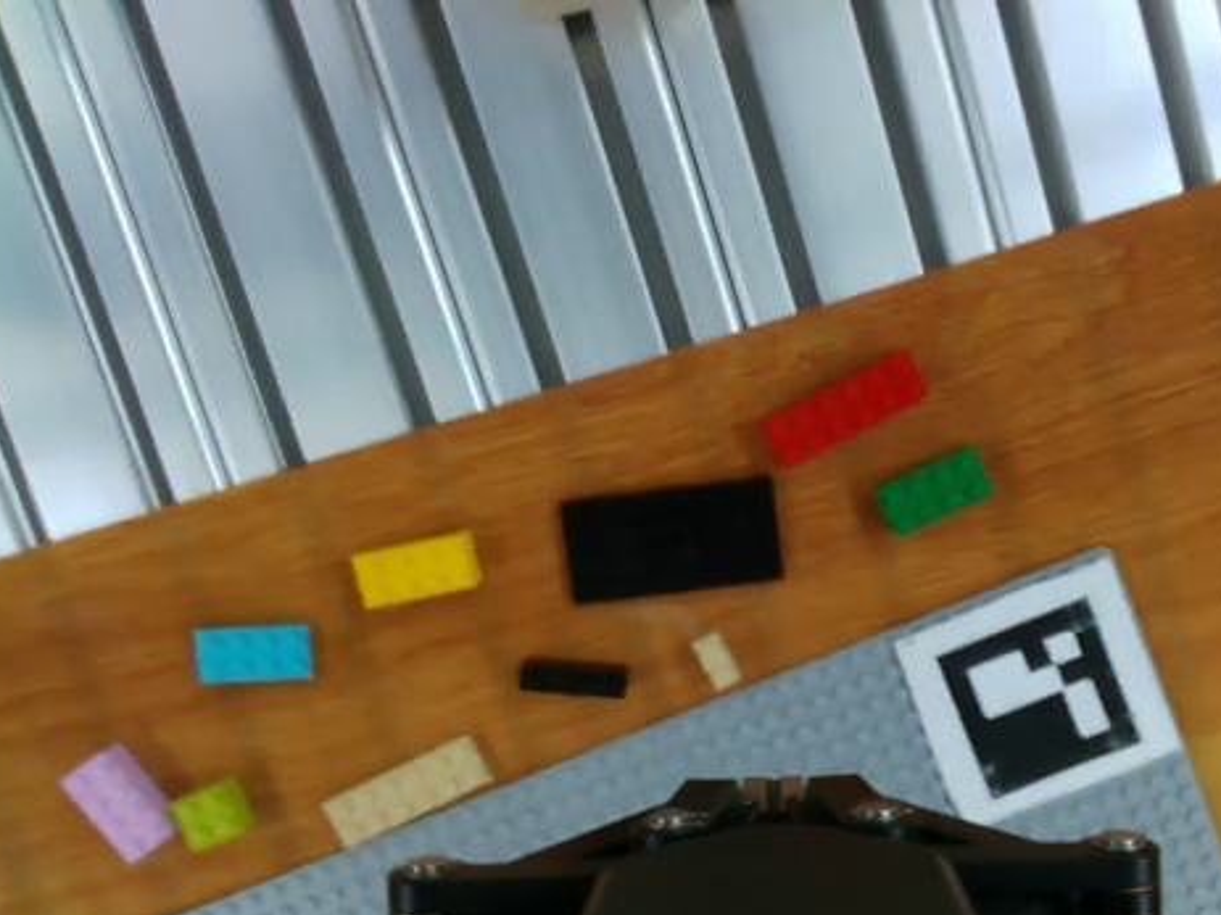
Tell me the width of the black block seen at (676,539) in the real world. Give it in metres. 0.031 m
